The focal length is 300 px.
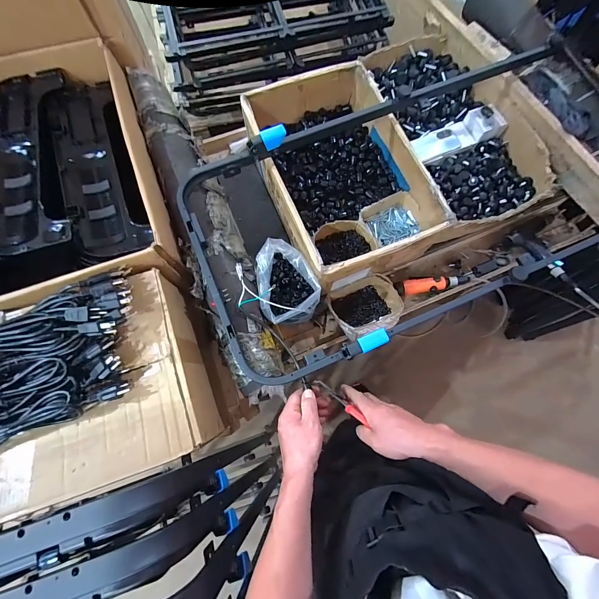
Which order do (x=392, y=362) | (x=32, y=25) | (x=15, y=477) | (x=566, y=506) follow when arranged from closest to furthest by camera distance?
1. (x=566, y=506)
2. (x=15, y=477)
3. (x=32, y=25)
4. (x=392, y=362)

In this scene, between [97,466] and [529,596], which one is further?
[97,466]

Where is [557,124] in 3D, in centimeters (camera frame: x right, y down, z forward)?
(65.6, -44.6, 77.0)

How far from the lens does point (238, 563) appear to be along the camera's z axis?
19.79 inches

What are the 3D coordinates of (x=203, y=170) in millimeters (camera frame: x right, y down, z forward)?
(-211, -283, 664)

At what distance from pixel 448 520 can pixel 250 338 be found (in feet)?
1.330

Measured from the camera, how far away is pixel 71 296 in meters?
0.508

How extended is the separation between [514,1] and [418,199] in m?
0.672

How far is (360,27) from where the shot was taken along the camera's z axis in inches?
57.63

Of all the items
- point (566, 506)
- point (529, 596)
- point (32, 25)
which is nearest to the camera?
point (529, 596)

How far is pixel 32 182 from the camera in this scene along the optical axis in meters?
0.619

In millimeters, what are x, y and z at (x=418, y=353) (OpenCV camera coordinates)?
(551, 252, 1404)

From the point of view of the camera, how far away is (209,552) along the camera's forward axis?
0.453 metres

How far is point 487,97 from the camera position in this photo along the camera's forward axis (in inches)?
34.47

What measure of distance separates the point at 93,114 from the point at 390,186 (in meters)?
0.765

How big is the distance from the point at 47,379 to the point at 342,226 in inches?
27.27

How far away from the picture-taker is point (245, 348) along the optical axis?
0.588 metres

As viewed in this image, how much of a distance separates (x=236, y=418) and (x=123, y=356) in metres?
0.350

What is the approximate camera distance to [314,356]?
1.838ft

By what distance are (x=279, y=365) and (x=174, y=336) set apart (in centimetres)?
21.0

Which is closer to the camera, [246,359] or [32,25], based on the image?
[246,359]

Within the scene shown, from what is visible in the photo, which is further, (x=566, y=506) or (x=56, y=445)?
(x=56, y=445)

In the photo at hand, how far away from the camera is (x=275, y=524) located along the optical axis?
41.6 cm
